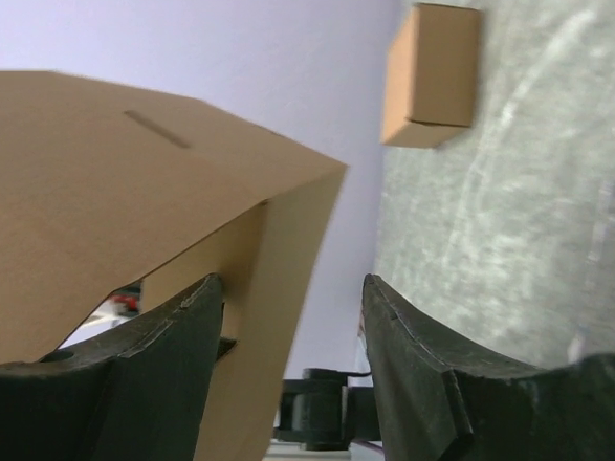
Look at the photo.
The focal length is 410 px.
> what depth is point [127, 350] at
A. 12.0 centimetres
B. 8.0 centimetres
B. 8.0 centimetres
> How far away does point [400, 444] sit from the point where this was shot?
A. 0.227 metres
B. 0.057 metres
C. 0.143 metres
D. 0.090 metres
D. 0.090 metres
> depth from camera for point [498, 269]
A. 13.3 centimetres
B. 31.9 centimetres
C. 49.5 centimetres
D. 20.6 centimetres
B. 31.9 centimetres
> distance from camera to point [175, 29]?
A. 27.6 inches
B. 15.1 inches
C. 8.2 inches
A. 27.6 inches
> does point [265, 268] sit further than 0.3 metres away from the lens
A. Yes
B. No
B. No
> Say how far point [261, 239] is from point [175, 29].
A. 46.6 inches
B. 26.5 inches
B. 26.5 inches
